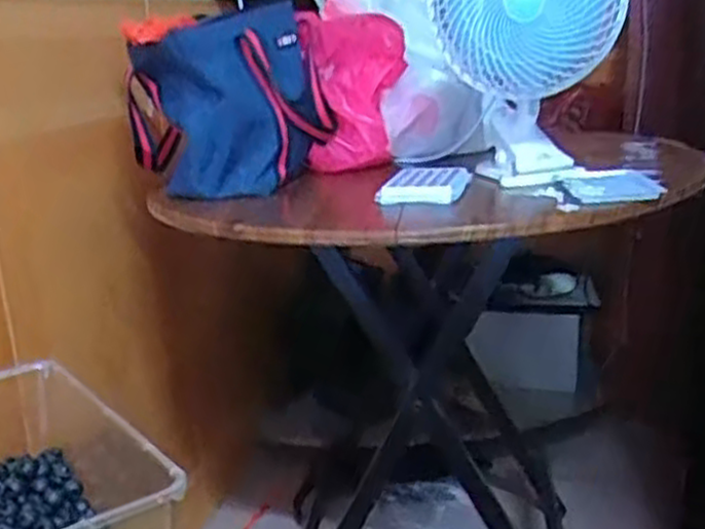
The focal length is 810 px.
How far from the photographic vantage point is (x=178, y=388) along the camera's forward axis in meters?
1.60

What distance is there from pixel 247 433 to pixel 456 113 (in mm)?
876

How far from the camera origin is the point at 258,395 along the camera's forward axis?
5.627ft

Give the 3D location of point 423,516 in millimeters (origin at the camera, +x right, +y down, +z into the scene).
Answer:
(137, 485, 1562)

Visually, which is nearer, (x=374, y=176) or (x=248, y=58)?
(x=248, y=58)

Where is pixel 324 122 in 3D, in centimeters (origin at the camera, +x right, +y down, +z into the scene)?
(-3.9, -19.4, 111.5)

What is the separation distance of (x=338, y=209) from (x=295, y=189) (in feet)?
0.21

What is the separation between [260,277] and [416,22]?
61.4cm

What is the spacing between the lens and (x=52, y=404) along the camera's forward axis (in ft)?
2.44

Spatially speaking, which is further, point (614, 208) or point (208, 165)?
point (208, 165)

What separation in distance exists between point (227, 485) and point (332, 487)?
24.3cm

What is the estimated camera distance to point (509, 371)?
1.95 meters

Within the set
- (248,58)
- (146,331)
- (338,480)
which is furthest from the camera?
(338,480)

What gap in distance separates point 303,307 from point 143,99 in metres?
0.69

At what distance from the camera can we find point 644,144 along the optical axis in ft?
4.10

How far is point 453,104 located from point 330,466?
0.95 m

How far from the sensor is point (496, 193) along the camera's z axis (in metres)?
1.01

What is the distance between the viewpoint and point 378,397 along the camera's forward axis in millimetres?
1813

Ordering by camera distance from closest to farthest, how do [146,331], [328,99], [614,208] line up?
[614,208] → [328,99] → [146,331]

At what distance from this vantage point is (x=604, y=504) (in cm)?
173.3

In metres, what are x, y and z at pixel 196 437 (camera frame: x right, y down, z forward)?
(-0.321, 0.357, 1.657)

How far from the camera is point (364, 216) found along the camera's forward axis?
107.8 centimetres

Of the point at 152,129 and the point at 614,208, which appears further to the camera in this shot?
the point at 152,129
